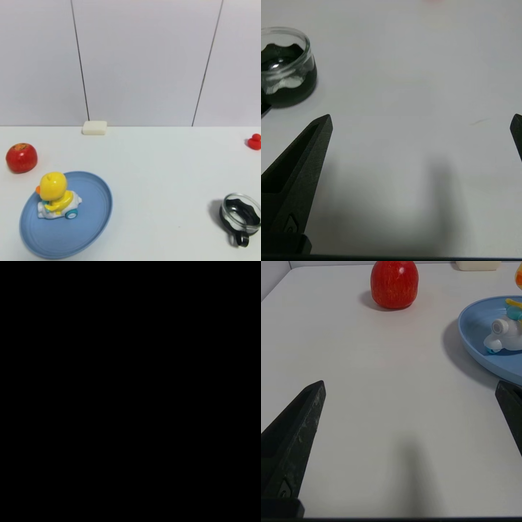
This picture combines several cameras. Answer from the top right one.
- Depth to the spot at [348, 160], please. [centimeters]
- ~21.7 cm.
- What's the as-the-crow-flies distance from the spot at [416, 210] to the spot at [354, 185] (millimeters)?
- ~56 mm.
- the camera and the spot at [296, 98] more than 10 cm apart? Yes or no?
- Yes.
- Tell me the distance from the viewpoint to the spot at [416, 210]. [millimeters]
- ~190 mm.
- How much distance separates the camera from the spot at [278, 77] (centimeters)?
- ~21.3 cm.
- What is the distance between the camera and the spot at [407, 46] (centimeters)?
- ~32.0 cm.
